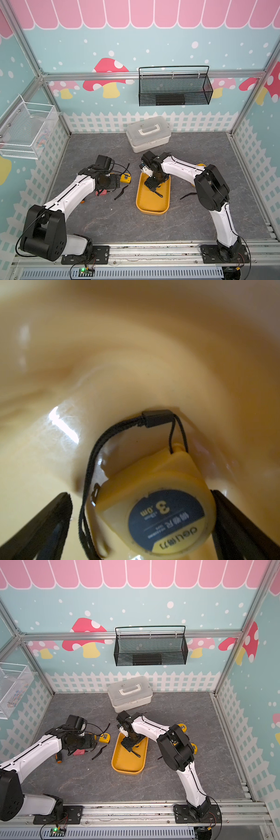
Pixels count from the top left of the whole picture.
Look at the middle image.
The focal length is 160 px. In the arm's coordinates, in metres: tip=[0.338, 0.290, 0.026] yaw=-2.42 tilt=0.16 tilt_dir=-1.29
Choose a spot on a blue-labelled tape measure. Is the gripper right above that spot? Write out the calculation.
Blue-labelled tape measure: at (159, 509)
Going straight down, the gripper lands at: (139, 505)
Offset right in the image ≈ 0.009 m
Offset up in the image ≈ 0.011 m (measured in the arm's xy plane; from this camera angle, the point appears below the landing spot)
Image right, in the arm's axes = (cos(yaw), sin(yaw)) = (cos(-2.42), sin(-2.42)) = (-0.751, -0.661)
Image up, in the arm's axes = (-sin(yaw), cos(yaw)) = (0.661, -0.751)
Move = offset right × image right + offset up × image up = 0.009 × (-0.751, -0.661) + 0.011 × (0.661, -0.751) = (0.001, -0.014) m
Target = tip + move = (0.338, 0.290) + (0.001, -0.014) = (0.339, 0.276) m
Distance to move = √(0.001² + (-0.014)²) = 0.014 m
Lined up (within 0.02 m)? 0.014 < 0.02, so yes
